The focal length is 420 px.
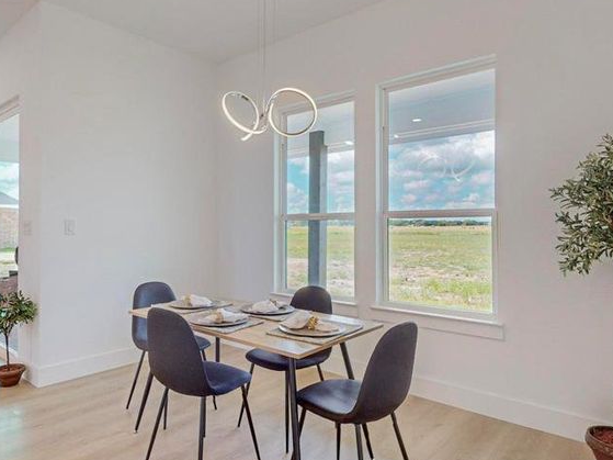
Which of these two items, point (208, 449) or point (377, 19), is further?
point (377, 19)

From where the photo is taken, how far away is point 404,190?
342 centimetres

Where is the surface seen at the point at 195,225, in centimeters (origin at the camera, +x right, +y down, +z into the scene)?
(-120, -5, 445)

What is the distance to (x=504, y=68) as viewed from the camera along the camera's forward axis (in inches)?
114

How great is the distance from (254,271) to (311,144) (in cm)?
140

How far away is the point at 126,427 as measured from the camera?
259cm

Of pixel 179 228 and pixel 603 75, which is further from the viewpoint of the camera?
pixel 179 228

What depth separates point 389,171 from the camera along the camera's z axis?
3.49 m

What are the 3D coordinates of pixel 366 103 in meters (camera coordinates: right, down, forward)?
(0.48, -1.04, 3.50)

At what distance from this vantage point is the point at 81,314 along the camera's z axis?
3.44m

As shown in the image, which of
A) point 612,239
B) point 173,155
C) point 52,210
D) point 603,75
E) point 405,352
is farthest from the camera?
point 173,155

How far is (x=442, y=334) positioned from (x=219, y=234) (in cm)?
256

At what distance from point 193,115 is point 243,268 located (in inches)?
67.2

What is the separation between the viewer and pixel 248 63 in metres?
4.33

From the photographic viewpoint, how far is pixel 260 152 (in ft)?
14.0

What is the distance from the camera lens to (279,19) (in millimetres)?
3634

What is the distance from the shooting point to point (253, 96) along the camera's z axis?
430 cm

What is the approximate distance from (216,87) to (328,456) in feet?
12.5

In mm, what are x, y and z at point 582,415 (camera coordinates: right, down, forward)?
(1611, 1088, 2642)

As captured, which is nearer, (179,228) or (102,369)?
(102,369)

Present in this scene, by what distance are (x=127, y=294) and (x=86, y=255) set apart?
543 millimetres

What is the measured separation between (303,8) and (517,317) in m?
2.83

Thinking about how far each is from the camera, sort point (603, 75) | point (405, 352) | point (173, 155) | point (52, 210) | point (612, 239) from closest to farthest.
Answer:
1. point (405, 352)
2. point (612, 239)
3. point (603, 75)
4. point (52, 210)
5. point (173, 155)
